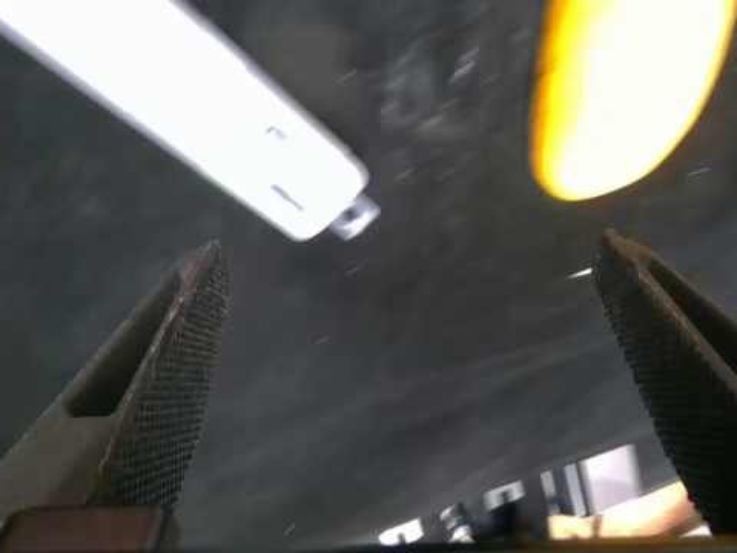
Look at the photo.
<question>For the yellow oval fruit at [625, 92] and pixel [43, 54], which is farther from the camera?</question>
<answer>yellow oval fruit at [625, 92]</answer>
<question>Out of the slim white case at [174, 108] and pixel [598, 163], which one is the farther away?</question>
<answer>pixel [598, 163]</answer>
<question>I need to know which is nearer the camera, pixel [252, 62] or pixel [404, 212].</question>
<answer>pixel [252, 62]</answer>
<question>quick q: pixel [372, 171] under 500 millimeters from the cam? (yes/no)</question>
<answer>yes</answer>
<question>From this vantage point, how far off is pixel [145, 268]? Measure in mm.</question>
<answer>200</answer>
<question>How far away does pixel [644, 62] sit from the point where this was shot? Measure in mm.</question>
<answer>173</answer>
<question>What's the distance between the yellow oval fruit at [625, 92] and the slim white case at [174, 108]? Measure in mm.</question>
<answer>159</answer>
